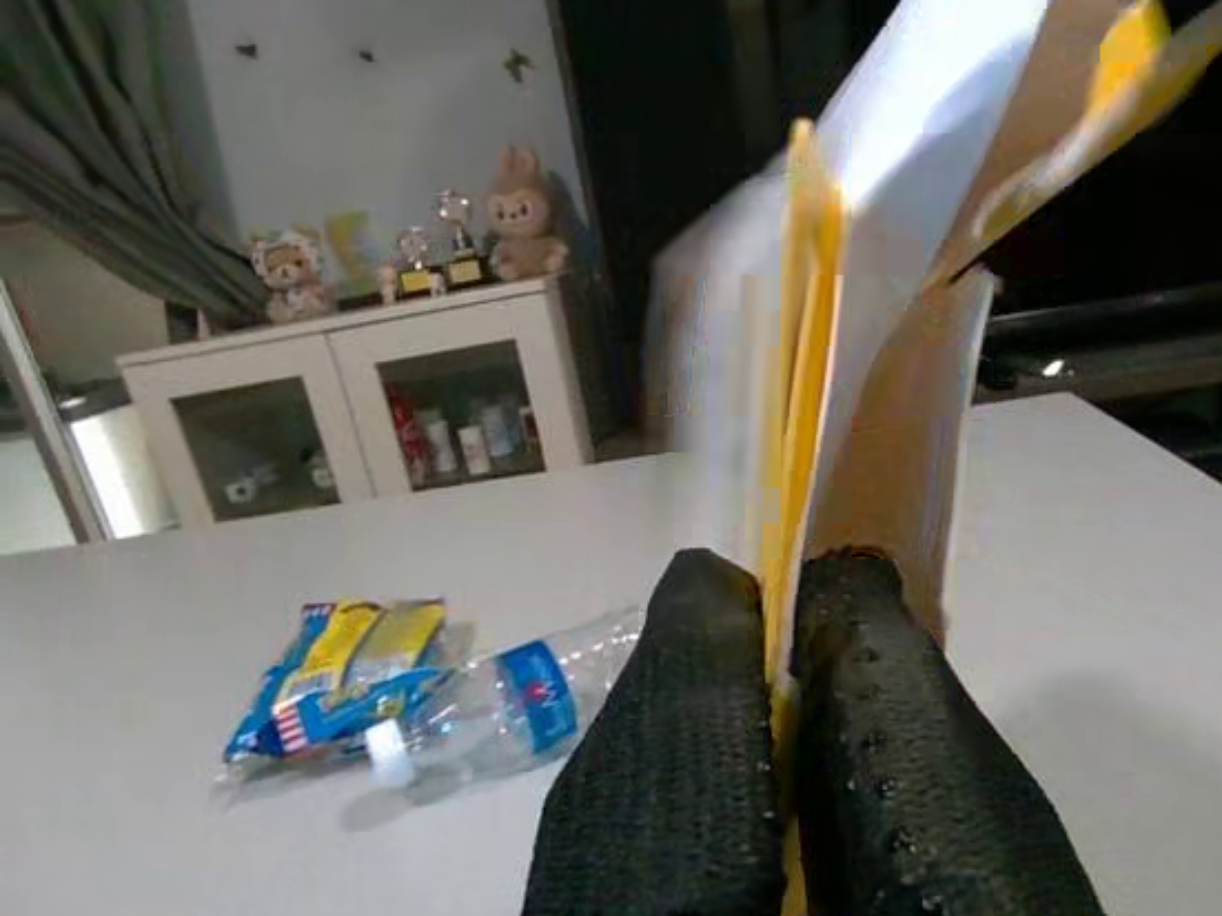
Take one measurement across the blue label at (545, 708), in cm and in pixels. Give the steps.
True span: about 5.1 cm
Edge pixels: (518, 649), (560, 742)
Span in pixels = sqrt((560 - 518)^2 + (742 - 649)^2) = 102 px
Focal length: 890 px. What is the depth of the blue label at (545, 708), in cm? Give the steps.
Distance from the camera = focal length * true span / span in pixels = 890 * 5.1 / 102 = 44.5 cm
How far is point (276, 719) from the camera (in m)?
0.456
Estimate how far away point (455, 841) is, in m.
0.388
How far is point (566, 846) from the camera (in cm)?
6.2
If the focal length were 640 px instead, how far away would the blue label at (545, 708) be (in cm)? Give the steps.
Distance from the camera = focal length * true span / span in pixels = 640 * 5.1 / 102 = 32.0 cm
